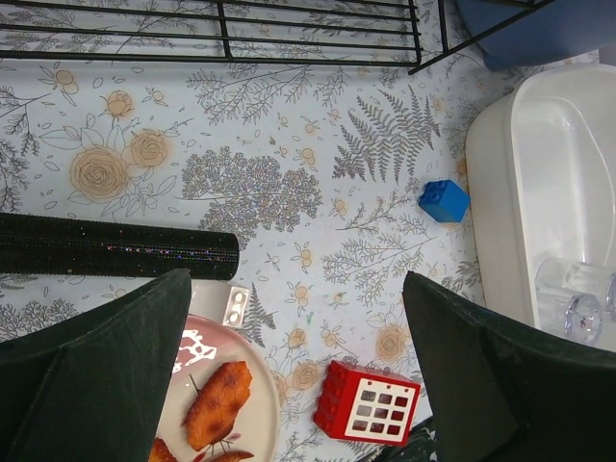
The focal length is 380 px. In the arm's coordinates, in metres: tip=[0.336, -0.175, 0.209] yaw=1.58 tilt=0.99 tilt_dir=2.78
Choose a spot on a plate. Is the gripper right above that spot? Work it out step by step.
Plate: at (210, 346)
Spot straight below the gripper: (202, 261)
Gap right in the picture: about 0.013 m
Gap up in the picture: about -0.072 m
Picture right, in the arm's axes = (cos(yaw), sin(yaw)) = (cos(1.58), sin(1.58)) = (-0.009, 1.000)
Picture up, in the arm's axes = (-sin(yaw), cos(yaw)) = (-1.000, -0.009)
Move = gap right * picture right + gap up * picture up = 0.013 * (-0.009, 1.000) + (-0.072) * (-1.000, -0.009) = (0.072, 0.014) m
New position = tip + move = (0.336, -0.175) + (0.072, 0.014) = (0.408, -0.161) m
Length of the move = sqrt(0.072^2 + 0.014^2) = 0.073 m
Lined up (within 0.02 m)? 0.073 >= 0.02, so no
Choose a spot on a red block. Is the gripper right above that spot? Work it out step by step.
Red block: at (364, 406)
Spot straight below the gripper: (202, 261)
Gap right in the picture: about 0.154 m
Gap up in the picture: about -0.141 m
Picture right, in the arm's axes = (cos(yaw), sin(yaw)) = (cos(1.58), sin(1.58)) = (-0.009, 1.000)
Picture up, in the arm's axes = (-sin(yaw), cos(yaw)) = (-1.000, -0.009)
Move = gap right * picture right + gap up * picture up = 0.154 * (-0.009, 1.000) + (-0.141) * (-1.000, -0.009) = (0.140, 0.155) m
New position = tip + move = (0.336, -0.175) + (0.140, 0.155) = (0.476, -0.020) m
Length of the move = sqrt(0.140^2 + 0.155^2) = 0.209 m
Lined up (within 0.02 m)? 0.209 >= 0.02, so no
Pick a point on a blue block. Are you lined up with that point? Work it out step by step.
Blue block: at (444, 199)
Spot straight below the gripper: (202, 261)
Gap right in the picture: about 0.252 m
Gap up in the picture: about 0.060 m
Picture right, in the arm's axes = (cos(yaw), sin(yaw)) = (cos(1.58), sin(1.58)) = (-0.009, 1.000)
Picture up, in the arm's axes = (-sin(yaw), cos(yaw)) = (-1.000, -0.009)
Move = gap right * picture right + gap up * picture up = 0.252 * (-0.009, 1.000) + 0.060 * (-1.000, -0.009) = (-0.062, 0.251) m
New position = tip + move = (0.336, -0.175) + (-0.062, 0.251) = (0.274, 0.076) m
Length of the move = sqrt((-0.062)^2 + 0.251^2) = 0.259 m
Lined up (within 0.02 m)? 0.259 >= 0.02, so no
